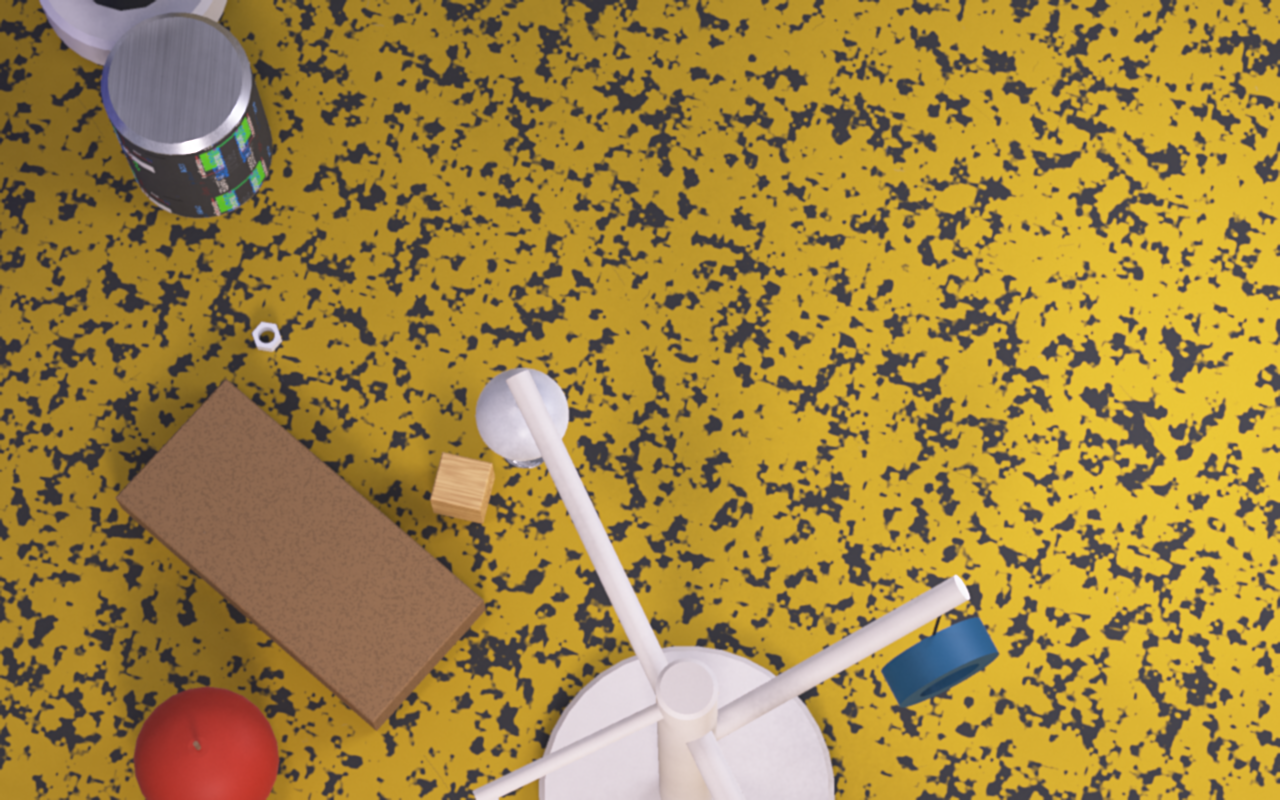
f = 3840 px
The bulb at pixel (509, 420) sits 6 feet from the camera.
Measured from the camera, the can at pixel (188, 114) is 6 feet away.
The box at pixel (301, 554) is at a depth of 6 feet.
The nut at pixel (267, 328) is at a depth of 6 feet.
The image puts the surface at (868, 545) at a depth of 6 feet.
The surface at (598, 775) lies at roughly 6 feet from the camera.
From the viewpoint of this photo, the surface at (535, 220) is 6 feet away.
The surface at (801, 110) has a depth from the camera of 7 feet.
